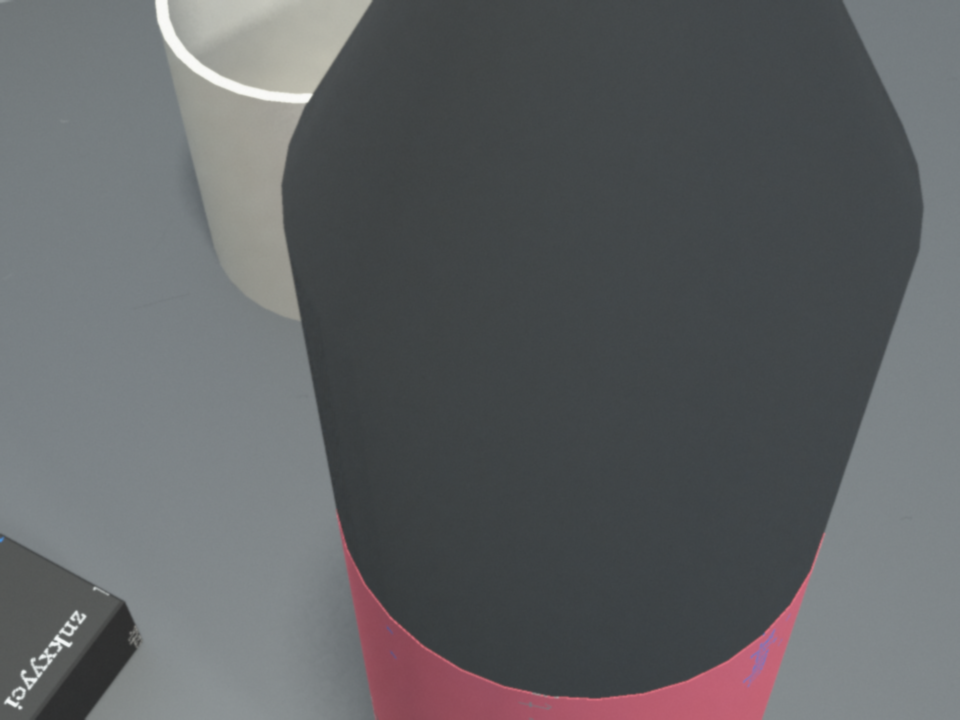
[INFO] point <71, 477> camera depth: 459 mm
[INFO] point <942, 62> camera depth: 552 mm
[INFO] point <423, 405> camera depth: 194 mm
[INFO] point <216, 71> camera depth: 486 mm
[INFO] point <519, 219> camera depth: 177 mm
